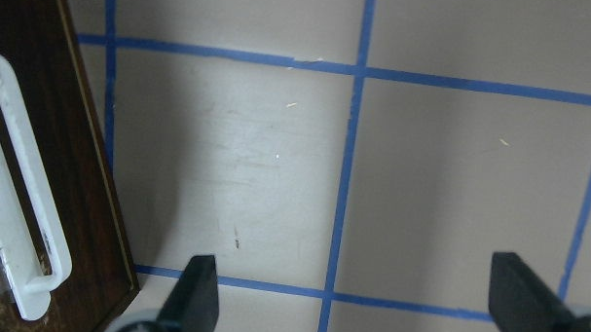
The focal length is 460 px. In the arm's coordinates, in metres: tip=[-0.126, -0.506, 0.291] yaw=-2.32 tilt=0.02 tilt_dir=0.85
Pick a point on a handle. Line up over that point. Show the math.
Handle: pixel (31, 287)
Where the gripper would land: (343, 134)
Offset right in the image ≈ -0.213 m
Offset up in the image ≈ -0.078 m
Image right, in the arm's axes = (cos(yaw), sin(yaw)) = (cos(-2.32), sin(-2.32)) = (-0.681, -0.732)
Image up, in the arm's axes = (-sin(yaw), cos(yaw)) = (0.732, -0.681)
Move = offset right * image right + offset up * image up = -0.213 * (-0.681, -0.732) + (-0.078) * (0.732, -0.681) = (0.088, 0.209) m
New position = tip + move = (-0.126, -0.506) + (0.088, 0.209) = (-0.038, -0.297) m
Distance to move = sqrt(0.088^2 + 0.209^2) = 0.227 m
Lined up before moving (within 0.02 m)? 0.227 >= 0.02, so no
